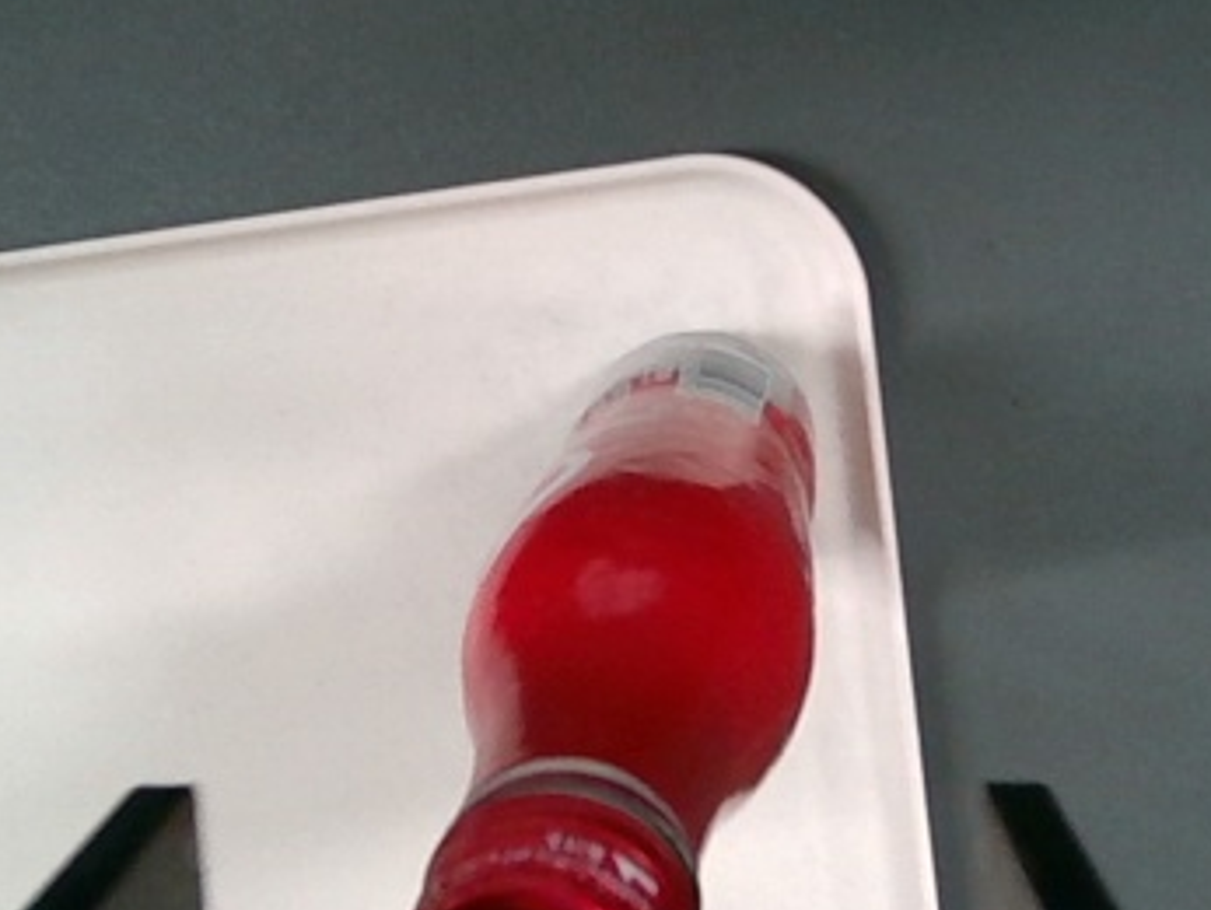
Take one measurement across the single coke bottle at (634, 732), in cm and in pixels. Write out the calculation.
Real size ≈ 4.4 cm
Edges: (464, 662), (758, 784)
Size in pixels = √((758 − 464)² + (784 − 662)²) = 318 px
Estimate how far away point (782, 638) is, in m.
0.192
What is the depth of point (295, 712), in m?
0.319
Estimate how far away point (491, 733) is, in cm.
17.1
